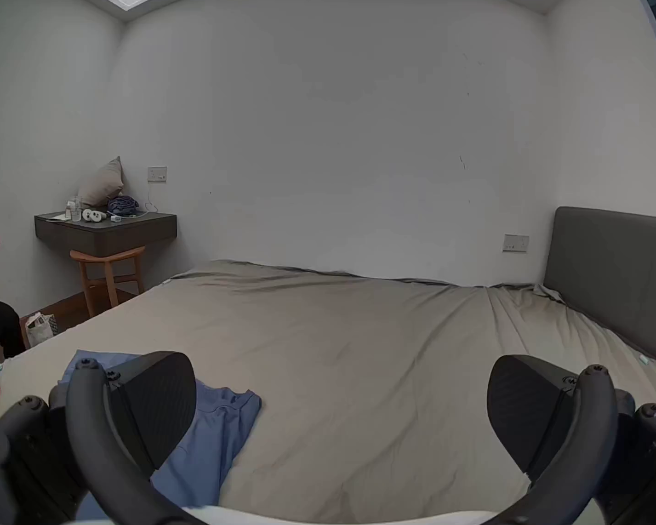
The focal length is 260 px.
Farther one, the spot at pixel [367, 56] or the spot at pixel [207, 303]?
spot at pixel [367, 56]
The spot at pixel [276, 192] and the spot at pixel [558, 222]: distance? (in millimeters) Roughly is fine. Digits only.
1594
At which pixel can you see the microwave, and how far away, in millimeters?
no microwave in view
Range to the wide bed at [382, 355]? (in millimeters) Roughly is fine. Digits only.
706
